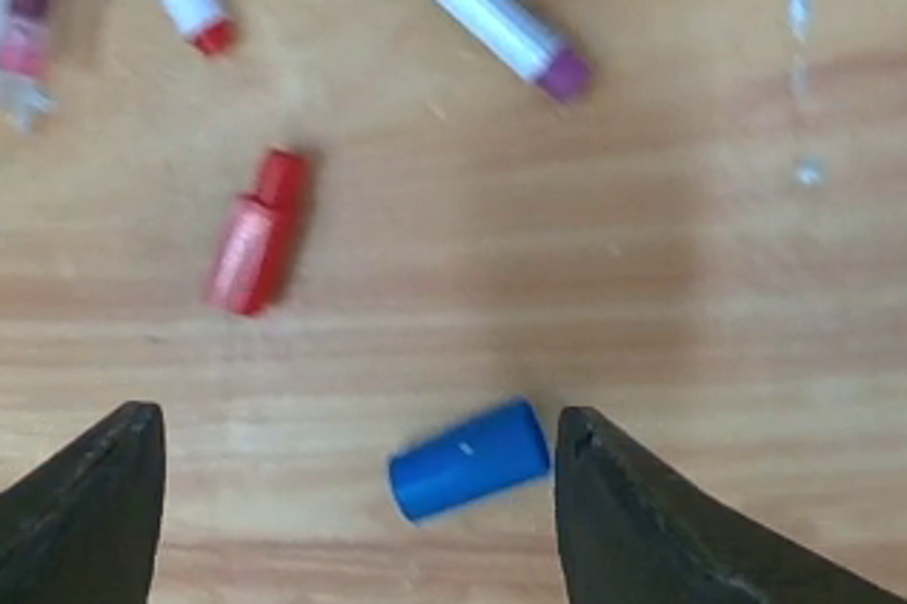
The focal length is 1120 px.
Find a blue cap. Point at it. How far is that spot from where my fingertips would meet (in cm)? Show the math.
Where the fingertips would meet: pixel (318, 431), depth ≈ 14.9 cm
Blue cap: pixel (484, 456), depth ≈ 22.0 cm
Ahead = object depth - fingertip depth = 22.0 - 14.9 = 7.1 cm
Right of the fingertips ≈ 3.0 cm
Down from the fingertips ≈ 1.4 cm
Straight-line distance = sqrt(ahead^2 + right^2 + down^2) = sqrt(7.1^2 + 3.0^2 + 1.4^2) = 7.8 cm
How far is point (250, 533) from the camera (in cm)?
24.9
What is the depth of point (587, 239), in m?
0.22
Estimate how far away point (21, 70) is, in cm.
22.5
